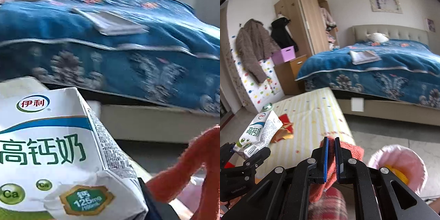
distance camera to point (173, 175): 0.16 m.
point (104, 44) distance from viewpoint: 0.59 m.
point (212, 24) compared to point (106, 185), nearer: Point (106, 185).
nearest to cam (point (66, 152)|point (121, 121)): Point (66, 152).
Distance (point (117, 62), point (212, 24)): 2.49 m.
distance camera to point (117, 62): 0.64 m.
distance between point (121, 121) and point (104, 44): 0.30 m.
